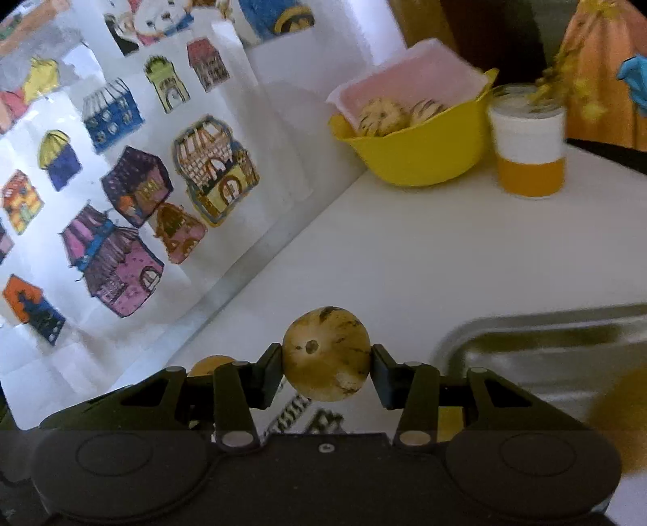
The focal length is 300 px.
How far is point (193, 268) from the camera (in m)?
0.285
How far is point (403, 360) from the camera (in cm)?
20.4
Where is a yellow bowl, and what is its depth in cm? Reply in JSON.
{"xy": [432, 152], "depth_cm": 26.9}
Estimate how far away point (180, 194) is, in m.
0.257
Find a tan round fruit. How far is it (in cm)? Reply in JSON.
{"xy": [326, 346], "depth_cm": 12.7}
